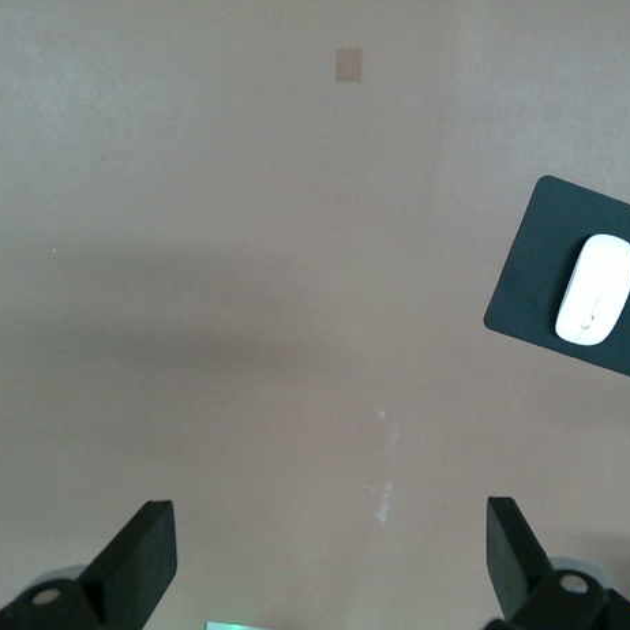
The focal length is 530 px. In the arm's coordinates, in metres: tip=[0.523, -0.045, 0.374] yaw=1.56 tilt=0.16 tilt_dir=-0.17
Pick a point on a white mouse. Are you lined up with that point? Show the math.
White mouse: at (600, 282)
Going straight down, the gripper lands at: (365, 279)
Error right in the image ≈ 0.228 m
Error up in the image ≈ -0.004 m
Image right, in the arm's axes = (cos(yaw), sin(yaw)) = (cos(1.56), sin(1.56)) = (0.011, 1.000)
Image up, in the arm's axes = (-sin(yaw), cos(yaw)) = (-1.000, 0.011)
Move = error right × image right + error up × image up = 0.228 × (0.011, 1.000) + (-0.004) × (-1.000, 0.011) = (0.007, 0.228) m
Target = tip + move = (0.523, -0.045) + (0.007, 0.228) = (0.530, 0.183) m
Length of the move = √(0.007² + 0.228²) = 0.228 m
Lined up (within 0.02 m)? 0.228 ≥ 0.02, so no
